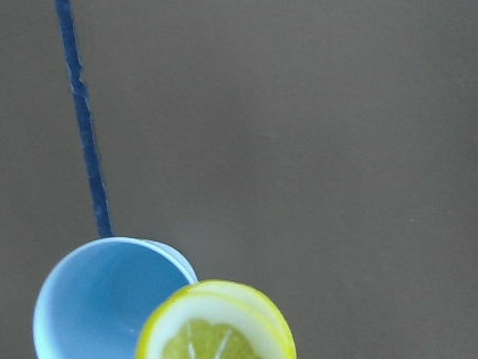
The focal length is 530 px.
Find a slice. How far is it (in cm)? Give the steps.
Position in the image: (206, 347)
Edges: (139, 342), (286, 342)
Apparent size = 286 - 139 = 147 px
Actual size ≈ 3.7 cm
Distance = focal length * actual size / apparent size = 530 * 3.7 / 147 = 13.3 cm
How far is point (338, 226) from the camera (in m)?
0.303
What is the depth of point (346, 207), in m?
0.303
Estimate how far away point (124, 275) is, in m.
0.303
